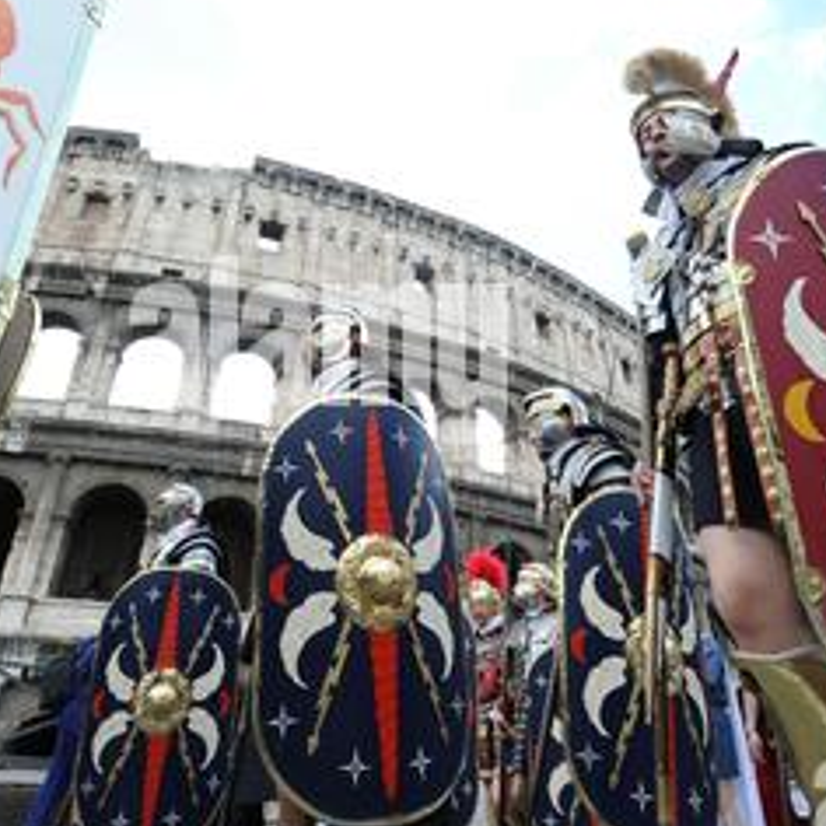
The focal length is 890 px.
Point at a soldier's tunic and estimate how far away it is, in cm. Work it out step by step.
Location: (701, 337)
Edge pixels: (687, 180), (719, 523)
Span in pixels = sqrt((719 - 687)^2 + (523 - 180)^2) = 344 px
Physical span: about 60.4 cm
Depth = focal length * physical span / span in pixels = 890 * 60.4 / 344 = 156.3 cm
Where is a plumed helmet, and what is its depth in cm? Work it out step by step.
Location: (680, 89)
Edge pixels: (628, 75), (733, 103)
Span in pixels = sqrt((733 - 628)^2 + (103 - 75)^2) = 109 px
Physical span: about 22.7 cm
Depth = focal length * physical span / span in pixels = 890 * 22.7 / 109 = 185.3 cm
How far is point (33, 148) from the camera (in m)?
1.38
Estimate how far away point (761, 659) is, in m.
1.28
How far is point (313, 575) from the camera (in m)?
2.10
